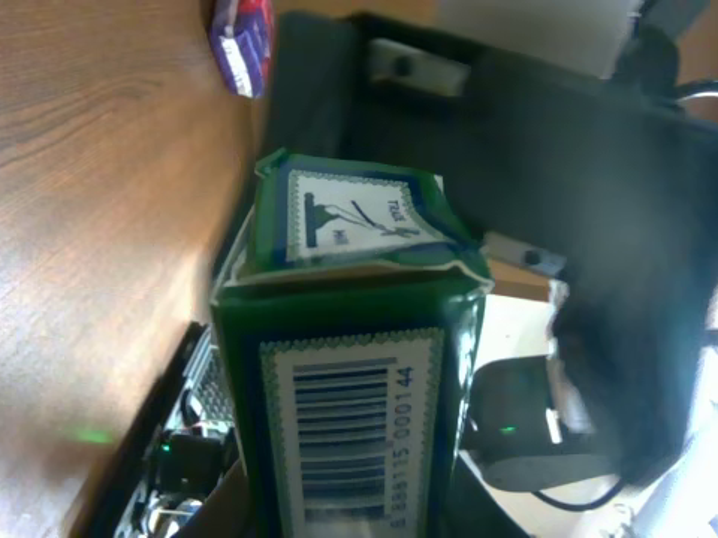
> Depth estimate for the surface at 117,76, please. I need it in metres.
0.393 metres
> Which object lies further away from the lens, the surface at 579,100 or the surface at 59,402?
the surface at 59,402
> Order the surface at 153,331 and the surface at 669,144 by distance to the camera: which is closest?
the surface at 669,144
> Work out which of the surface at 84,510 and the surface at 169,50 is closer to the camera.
the surface at 84,510
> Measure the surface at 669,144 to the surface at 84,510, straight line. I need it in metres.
0.497 metres
